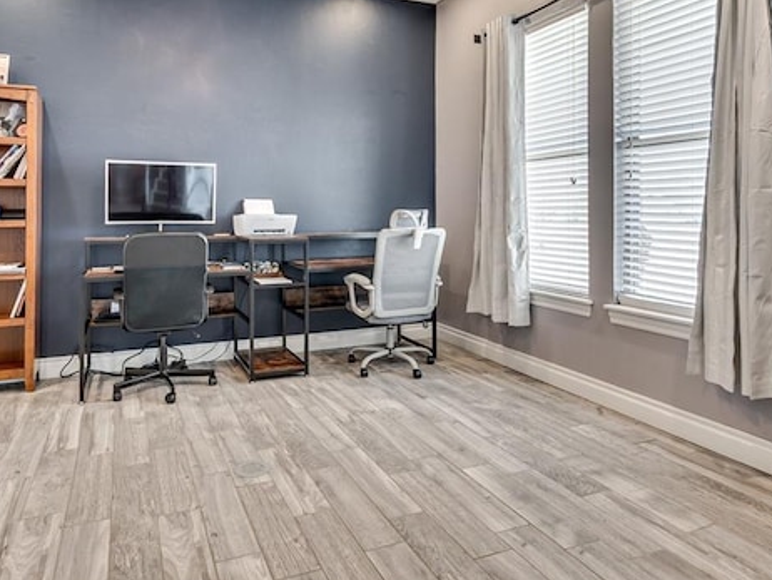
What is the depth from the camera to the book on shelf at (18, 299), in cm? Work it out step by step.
Edges: (25, 280), (11, 318)
Actual span across the view ≈ 24.9 cm
Span in the image = √((25 - 11)² + (318 - 280)²) = 40 px
Focal length ≈ 530 px
Distance = focal length · actual span / span in the image = 530 · 24.9 / 40 = 329.9 cm
